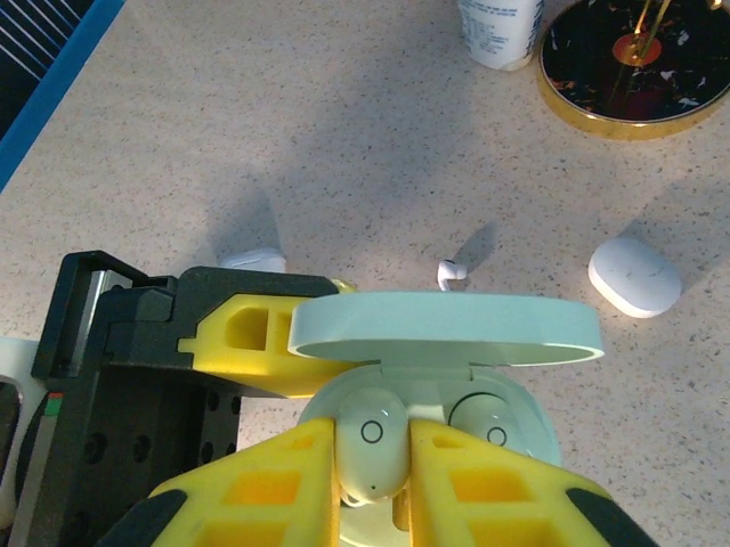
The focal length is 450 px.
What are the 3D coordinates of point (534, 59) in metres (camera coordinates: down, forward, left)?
(-0.204, 0.413, -0.156)

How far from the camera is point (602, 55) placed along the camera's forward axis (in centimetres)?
37.4

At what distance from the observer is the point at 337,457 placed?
8.4cm

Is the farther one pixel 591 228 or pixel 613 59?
pixel 613 59

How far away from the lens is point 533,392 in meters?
0.310

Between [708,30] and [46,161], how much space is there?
68.6cm

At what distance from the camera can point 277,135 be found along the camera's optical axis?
45.5cm

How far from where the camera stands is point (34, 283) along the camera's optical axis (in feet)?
1.509

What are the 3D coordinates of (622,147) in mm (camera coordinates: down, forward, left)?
(-107, 361, -209)

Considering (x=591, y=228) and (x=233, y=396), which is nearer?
(x=233, y=396)

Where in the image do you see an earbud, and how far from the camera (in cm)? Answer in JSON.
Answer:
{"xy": [371, 433], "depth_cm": 8.4}

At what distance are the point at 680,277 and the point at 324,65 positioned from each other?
1.270ft

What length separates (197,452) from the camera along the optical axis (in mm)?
132

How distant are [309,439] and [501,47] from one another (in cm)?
40.6

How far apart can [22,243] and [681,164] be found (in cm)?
64.3

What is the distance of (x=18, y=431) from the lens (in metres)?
0.098

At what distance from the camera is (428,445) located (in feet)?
0.254

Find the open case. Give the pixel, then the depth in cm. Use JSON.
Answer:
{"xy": [445, 328], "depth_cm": 7.0}

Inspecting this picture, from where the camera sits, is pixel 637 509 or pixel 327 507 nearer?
pixel 327 507
